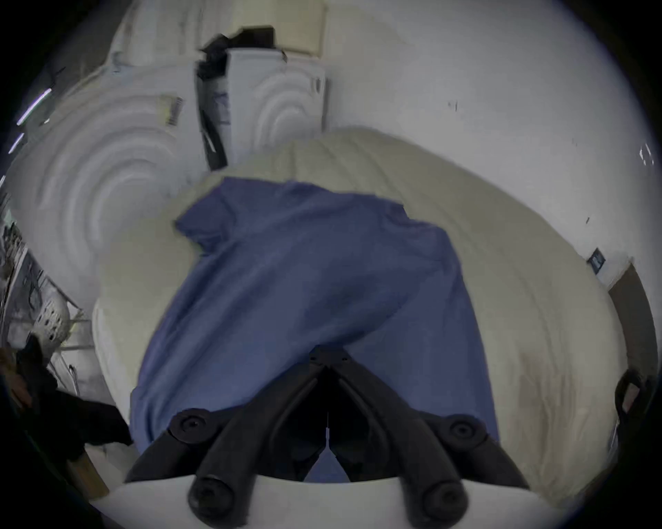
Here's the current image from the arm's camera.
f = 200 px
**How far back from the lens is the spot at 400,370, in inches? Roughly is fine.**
about 6 inches

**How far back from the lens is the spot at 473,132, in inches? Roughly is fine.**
about 23 inches

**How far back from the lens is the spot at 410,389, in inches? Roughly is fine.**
about 5 inches

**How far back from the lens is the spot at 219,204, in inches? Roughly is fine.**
about 10 inches

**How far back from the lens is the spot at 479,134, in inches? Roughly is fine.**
about 22 inches

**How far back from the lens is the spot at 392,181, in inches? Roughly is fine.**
about 13 inches

